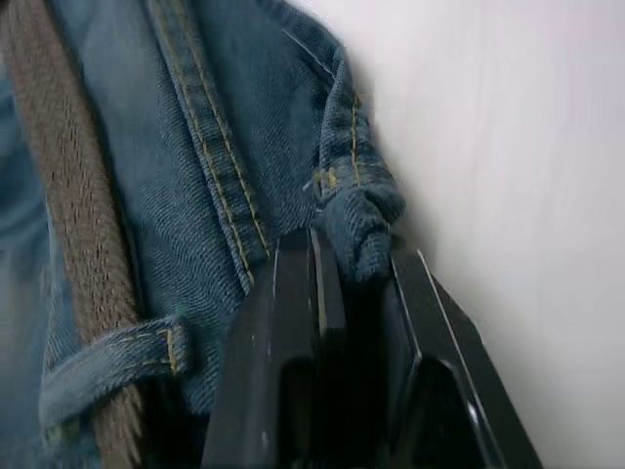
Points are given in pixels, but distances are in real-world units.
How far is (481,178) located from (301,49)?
0.231 ft

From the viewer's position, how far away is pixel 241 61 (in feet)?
0.404

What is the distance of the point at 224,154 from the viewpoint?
0.104m

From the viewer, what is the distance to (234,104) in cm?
11.5

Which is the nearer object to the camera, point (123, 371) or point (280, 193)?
point (123, 371)

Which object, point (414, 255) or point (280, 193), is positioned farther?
point (280, 193)

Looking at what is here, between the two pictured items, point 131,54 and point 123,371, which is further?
point 131,54

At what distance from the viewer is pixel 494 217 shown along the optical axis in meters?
0.092

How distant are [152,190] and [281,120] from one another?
41mm

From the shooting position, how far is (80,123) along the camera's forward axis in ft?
0.418

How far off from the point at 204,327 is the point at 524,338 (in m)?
0.070

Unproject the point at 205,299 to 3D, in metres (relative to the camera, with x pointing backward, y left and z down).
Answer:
(-0.088, 0.024, 0.015)

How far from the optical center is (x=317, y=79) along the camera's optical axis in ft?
0.389

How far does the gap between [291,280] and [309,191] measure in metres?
0.040

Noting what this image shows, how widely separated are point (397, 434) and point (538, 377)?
37 mm

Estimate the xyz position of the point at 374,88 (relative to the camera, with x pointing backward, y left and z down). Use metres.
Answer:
(-0.114, -0.019, -0.043)

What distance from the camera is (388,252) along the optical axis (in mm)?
73

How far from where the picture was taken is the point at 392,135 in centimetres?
10.8

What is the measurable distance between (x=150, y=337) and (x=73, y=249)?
0.139ft

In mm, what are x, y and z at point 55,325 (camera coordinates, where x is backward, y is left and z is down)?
(-100, 67, 24)

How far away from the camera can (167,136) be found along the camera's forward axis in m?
0.111
